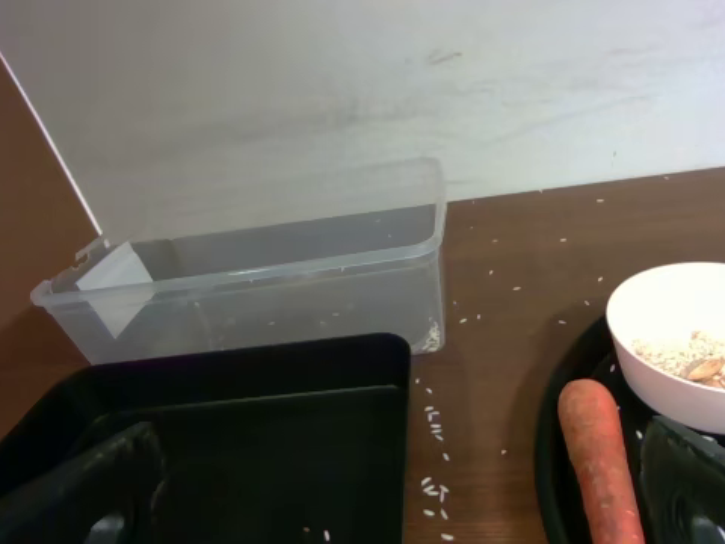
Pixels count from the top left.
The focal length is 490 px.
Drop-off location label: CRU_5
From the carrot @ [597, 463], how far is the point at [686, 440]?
Approx. 17.8 cm.
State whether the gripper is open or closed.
Open
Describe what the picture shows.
A gripper's view of a brown wooden surface with scattered white grains, a clear plastic container, a black tray, and a dark round dish holding a long orange object and a white bowl of grains.
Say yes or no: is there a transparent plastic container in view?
Yes
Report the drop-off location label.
CRU_5
